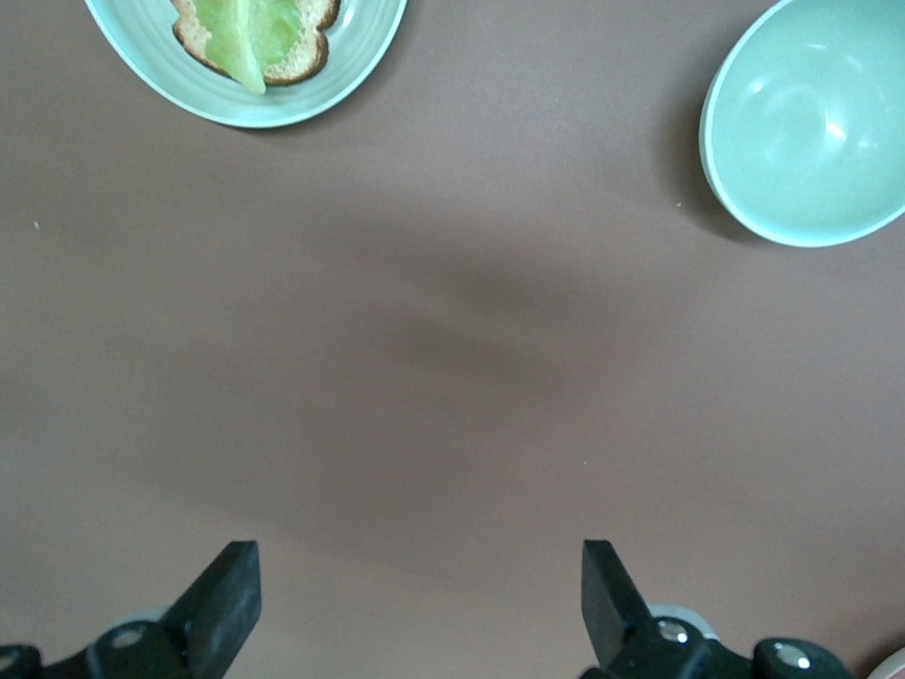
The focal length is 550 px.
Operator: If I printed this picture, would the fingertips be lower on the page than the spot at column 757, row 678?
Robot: No.
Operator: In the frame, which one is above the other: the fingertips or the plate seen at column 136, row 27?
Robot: In the frame, the plate seen at column 136, row 27 is above the fingertips.
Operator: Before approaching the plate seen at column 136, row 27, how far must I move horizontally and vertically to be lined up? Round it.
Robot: To point right at the plate seen at column 136, row 27, I need to shift 7 inches to the left and 10 inches up.
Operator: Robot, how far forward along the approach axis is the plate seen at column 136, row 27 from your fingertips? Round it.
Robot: Projected onto the approach axis, the distance from the fingertips to the plate seen at column 136, row 27 comes to 7 inches.
